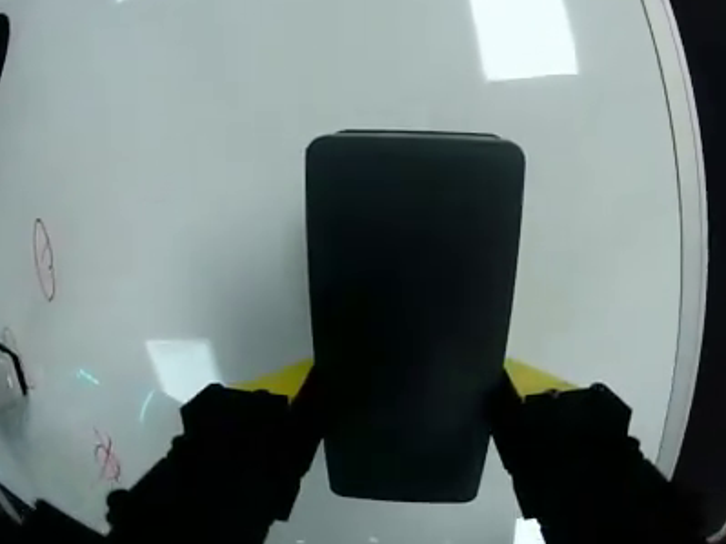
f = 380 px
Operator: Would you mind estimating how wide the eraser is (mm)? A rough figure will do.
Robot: 51 mm
